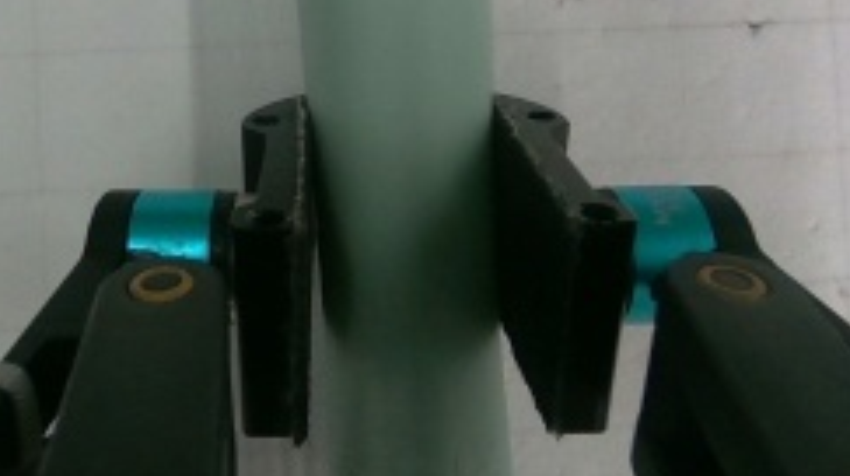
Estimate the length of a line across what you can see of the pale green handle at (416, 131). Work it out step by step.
Real size ~ 1.9 cm
Edges: (318, 136), (489, 128)
Apparent size = sqrt((489 - 318)**2 + (136 - 128)**2) = 171 px
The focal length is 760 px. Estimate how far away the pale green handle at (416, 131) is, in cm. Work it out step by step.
Distance = focal length * real size / apparent size = 760 * 1.9 / 171 = 8.4 cm
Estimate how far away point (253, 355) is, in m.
0.072
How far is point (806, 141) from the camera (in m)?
0.115
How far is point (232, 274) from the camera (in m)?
0.072
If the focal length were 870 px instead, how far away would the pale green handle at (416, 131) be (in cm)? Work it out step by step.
Distance = focal length * real size / apparent size = 870 * 1.9 / 171 = 9.7 cm
